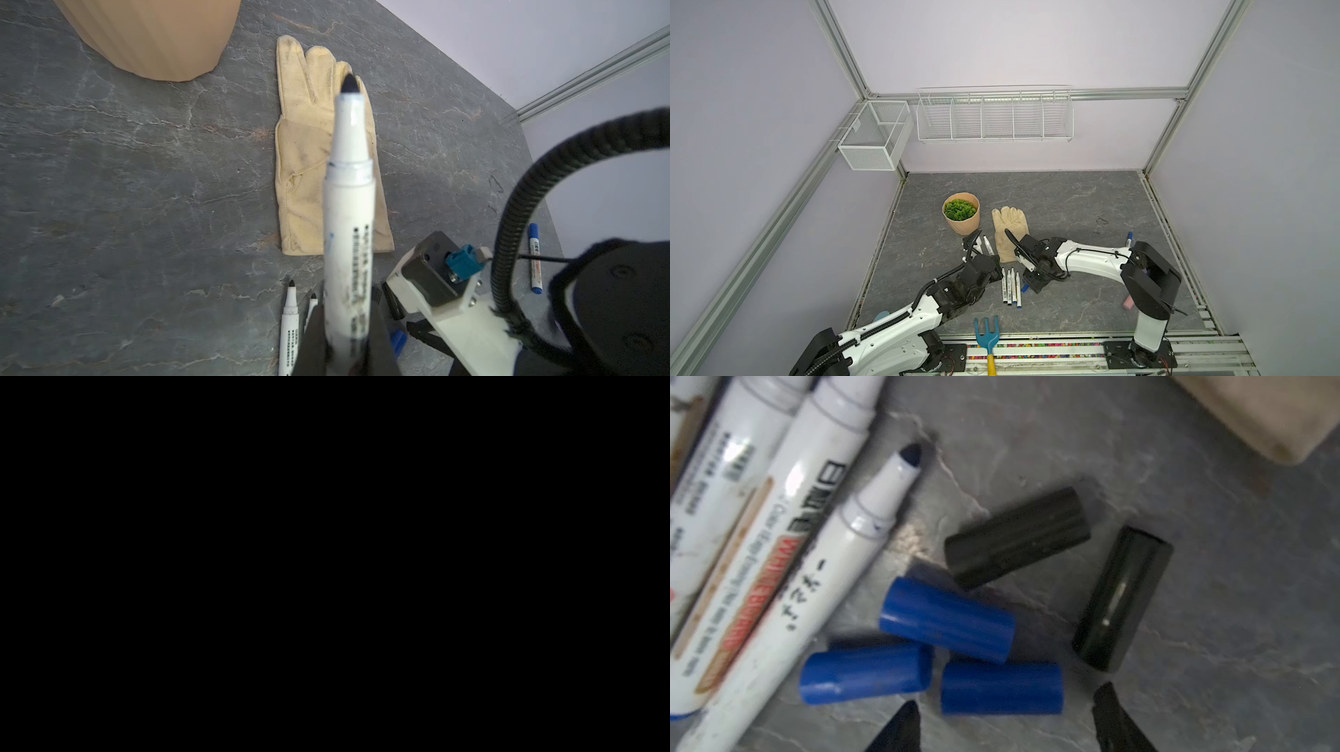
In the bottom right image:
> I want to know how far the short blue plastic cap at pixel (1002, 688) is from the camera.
Looks like 8.6 cm.
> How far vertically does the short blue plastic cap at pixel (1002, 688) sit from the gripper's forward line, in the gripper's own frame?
1.4 cm up.
